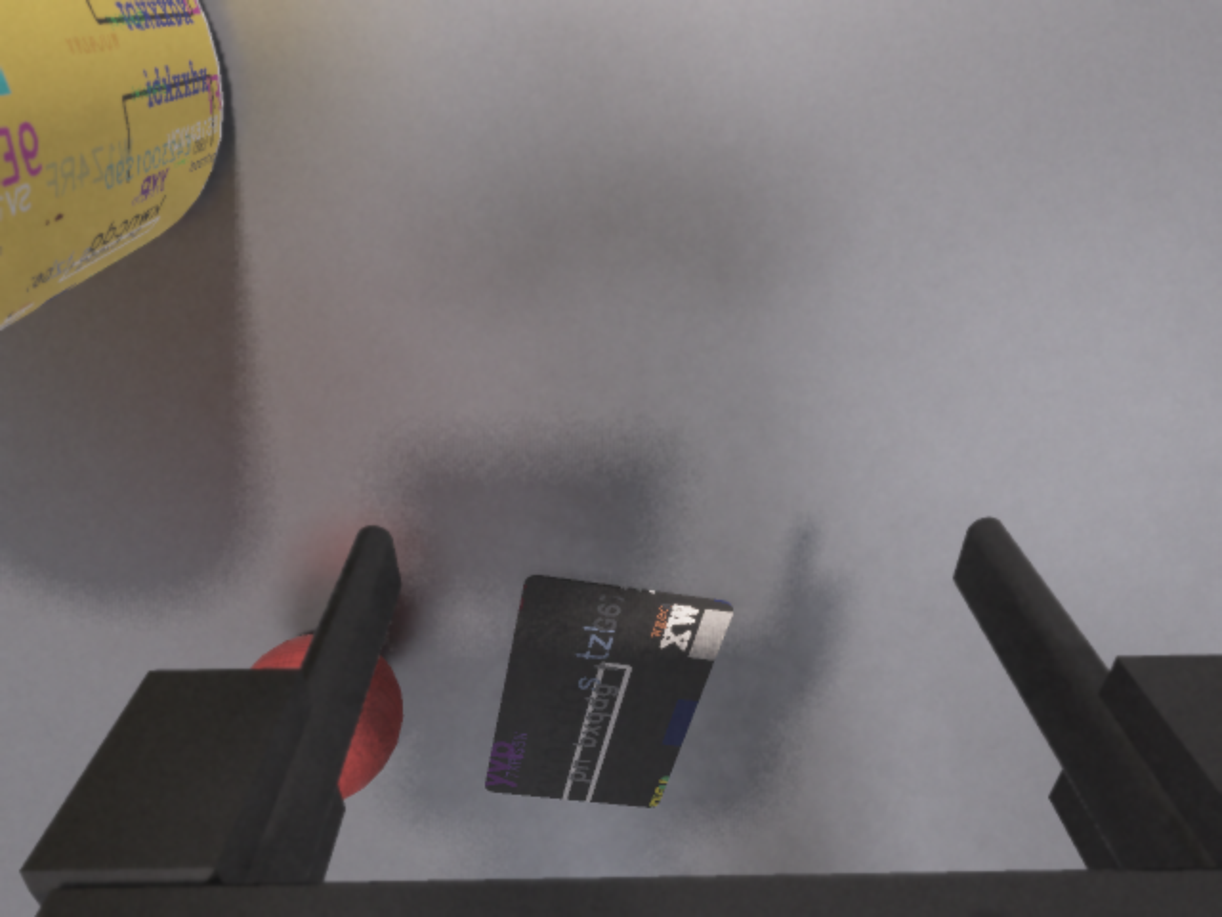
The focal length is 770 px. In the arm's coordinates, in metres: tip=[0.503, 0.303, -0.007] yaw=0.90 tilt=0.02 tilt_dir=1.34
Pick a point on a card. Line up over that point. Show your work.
Card: pixel (600, 690)
Spot straight below the gripper: (646, 365)
Offset right in the image ≈ -0.011 m
Offset up in the image ≈ -0.097 m
Image right, in the arm's axes = (cos(yaw), sin(yaw)) = (cos(0.90), sin(0.90)) = (0.622, 0.783)
Image up, in the arm's axes = (-sin(yaw), cos(yaw)) = (-0.783, 0.622)
Move = offset right × image right + offset up × image up = -0.011 × (0.622, 0.783) + (-0.097) × (-0.783, 0.622) = (0.069, -0.069) m
Goal = tip + move = (0.503, 0.303) + (0.069, -0.069) = (0.572, 0.234) m
Length of the move = √(0.069² + (-0.069)²) = 0.098 m
Already lined up (within 0.02 m)? 0.098 ≥ 0.02, so no
